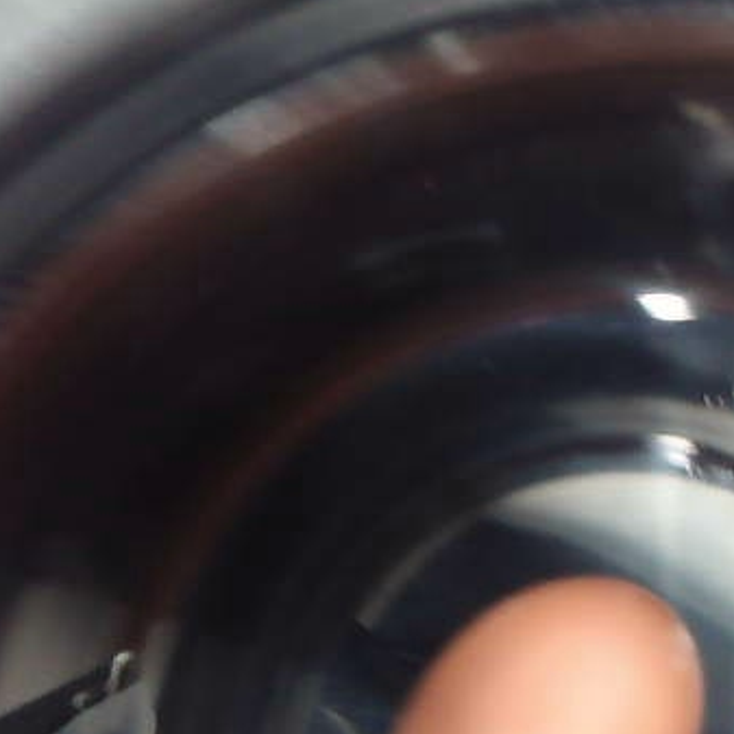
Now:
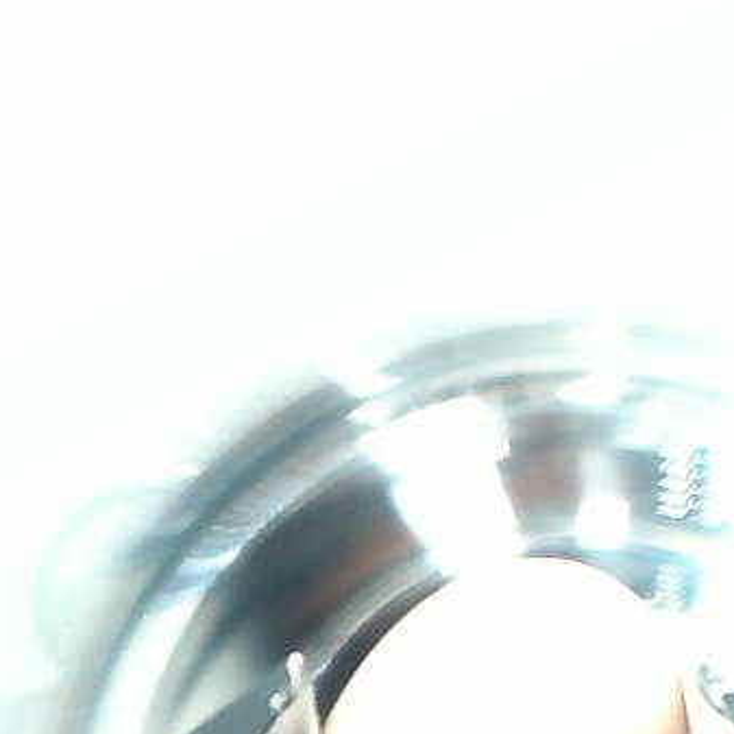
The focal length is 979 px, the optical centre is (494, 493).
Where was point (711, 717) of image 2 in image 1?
on the gripper
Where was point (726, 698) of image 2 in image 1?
on the gripper
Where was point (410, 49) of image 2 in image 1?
out of view
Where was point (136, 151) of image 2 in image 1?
out of view
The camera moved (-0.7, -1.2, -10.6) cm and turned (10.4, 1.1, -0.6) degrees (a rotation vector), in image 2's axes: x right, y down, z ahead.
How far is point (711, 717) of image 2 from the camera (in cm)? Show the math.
Match in image 1: it moves with the camera, so can't triangulate
Estimated depth ≈ 12.3 cm
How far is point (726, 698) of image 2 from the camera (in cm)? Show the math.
Match in image 1: it moves with the camera, so can't triangulate
Estimated depth ≈ 12.2 cm
